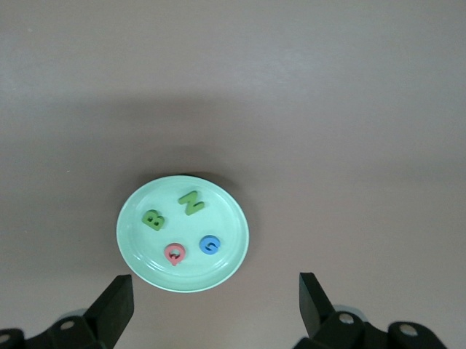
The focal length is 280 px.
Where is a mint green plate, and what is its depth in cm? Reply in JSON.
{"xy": [183, 221], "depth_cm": 43.9}
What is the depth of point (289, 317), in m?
0.500
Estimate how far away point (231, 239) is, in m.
0.445
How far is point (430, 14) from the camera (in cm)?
36.3
